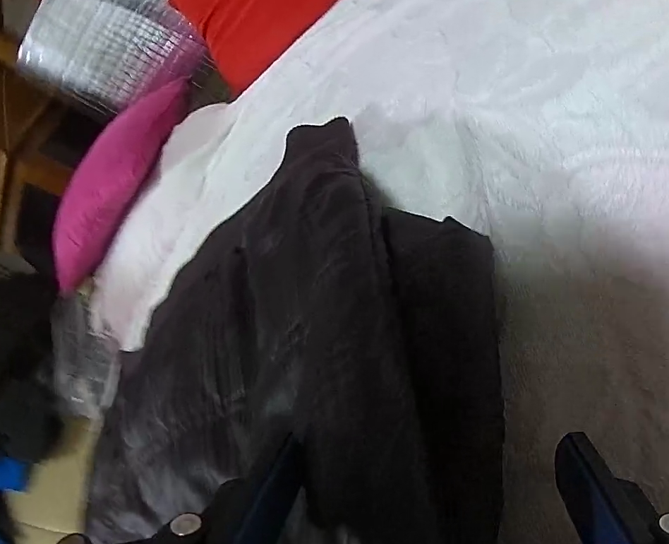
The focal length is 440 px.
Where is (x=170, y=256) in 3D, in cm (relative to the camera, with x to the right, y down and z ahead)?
(-24.9, -2.7, 62.4)

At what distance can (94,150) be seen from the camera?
2.527ft

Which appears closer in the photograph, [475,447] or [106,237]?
[475,447]

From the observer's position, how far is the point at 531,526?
0.103 metres

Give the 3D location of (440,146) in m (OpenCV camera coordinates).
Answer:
(0.052, -0.065, 0.213)

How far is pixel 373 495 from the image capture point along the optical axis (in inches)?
3.70

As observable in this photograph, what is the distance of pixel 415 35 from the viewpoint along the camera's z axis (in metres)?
0.293

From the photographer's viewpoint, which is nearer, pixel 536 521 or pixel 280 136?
pixel 536 521

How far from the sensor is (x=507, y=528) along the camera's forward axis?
4.30 inches

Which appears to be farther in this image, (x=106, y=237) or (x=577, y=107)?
(x=106, y=237)

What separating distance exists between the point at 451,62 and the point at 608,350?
0.202 m

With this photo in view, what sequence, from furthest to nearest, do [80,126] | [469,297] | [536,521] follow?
[80,126] > [469,297] > [536,521]

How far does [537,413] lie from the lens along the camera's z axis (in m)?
0.119

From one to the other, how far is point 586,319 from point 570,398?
26mm

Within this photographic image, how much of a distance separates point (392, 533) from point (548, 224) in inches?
4.62

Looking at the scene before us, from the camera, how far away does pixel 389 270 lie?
0.144 metres

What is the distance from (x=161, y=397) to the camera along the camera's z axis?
0.212 meters

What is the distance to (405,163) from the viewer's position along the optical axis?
9.06 inches

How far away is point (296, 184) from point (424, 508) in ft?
0.515

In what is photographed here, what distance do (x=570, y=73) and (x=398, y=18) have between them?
220 mm

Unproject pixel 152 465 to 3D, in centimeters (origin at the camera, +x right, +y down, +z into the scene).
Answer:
(-10.1, 9.7, 20.1)

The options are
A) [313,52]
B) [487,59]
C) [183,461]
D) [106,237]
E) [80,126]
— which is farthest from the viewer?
[80,126]

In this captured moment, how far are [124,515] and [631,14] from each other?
0.391 m
